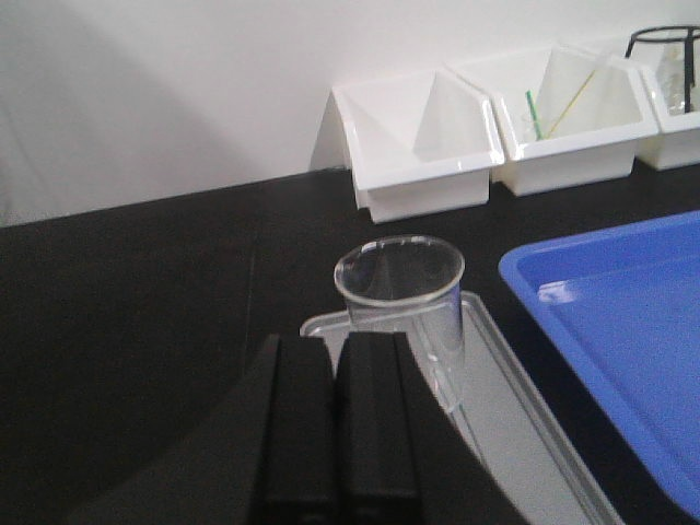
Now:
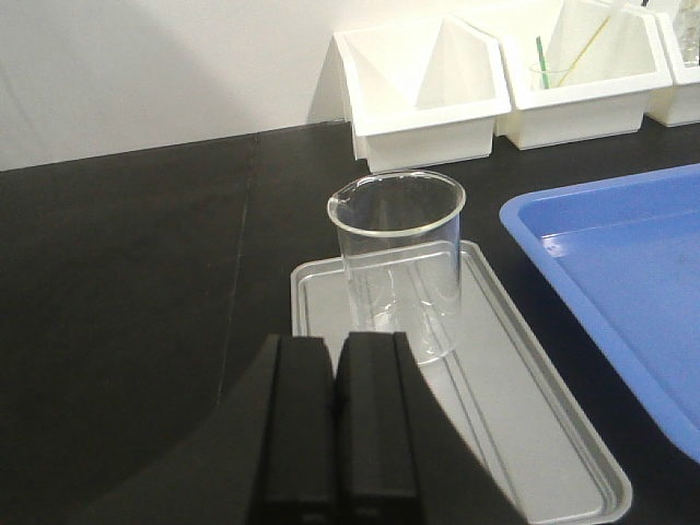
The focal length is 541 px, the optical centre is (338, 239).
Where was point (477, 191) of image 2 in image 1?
[476, 241]
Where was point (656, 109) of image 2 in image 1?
[646, 153]
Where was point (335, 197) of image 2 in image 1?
[341, 263]
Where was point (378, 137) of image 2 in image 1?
[379, 190]
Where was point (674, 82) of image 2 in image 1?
[660, 131]
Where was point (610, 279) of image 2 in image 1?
[607, 328]
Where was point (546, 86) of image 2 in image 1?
[538, 136]
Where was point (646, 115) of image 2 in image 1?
[637, 158]
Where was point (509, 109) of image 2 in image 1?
[503, 161]
